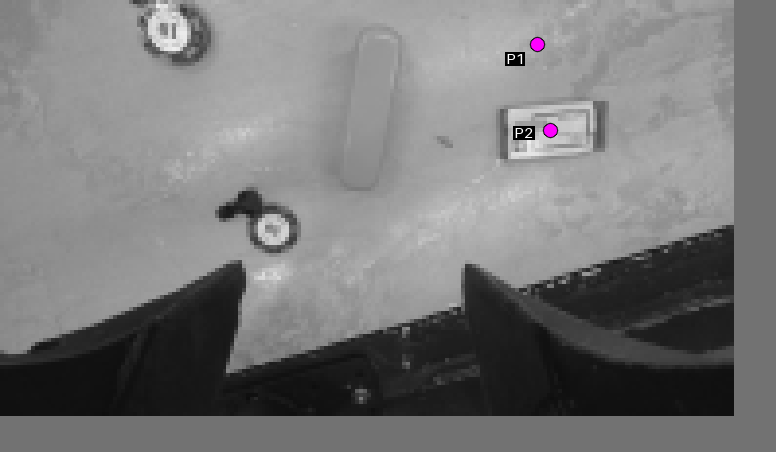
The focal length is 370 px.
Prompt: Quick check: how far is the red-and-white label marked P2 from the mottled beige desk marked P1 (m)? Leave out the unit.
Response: 0.065

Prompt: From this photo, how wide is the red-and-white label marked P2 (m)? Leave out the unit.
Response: 0.040

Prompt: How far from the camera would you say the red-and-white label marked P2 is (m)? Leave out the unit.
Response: 0.280

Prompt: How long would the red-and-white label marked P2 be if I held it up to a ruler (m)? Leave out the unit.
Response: 0.073

